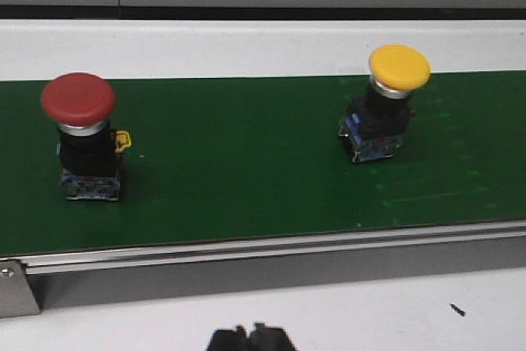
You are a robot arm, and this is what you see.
Can you tell whether the red button located at (77, 99) is broader than 0.072 metres? (yes/no)
No.

Which of the red button located at (77, 99) and the yellow button located at (398, 66) is at the front, depth-wise?
red button

Width of the yellow button located at (398, 66) please. Use meters. Just the number.
0.037

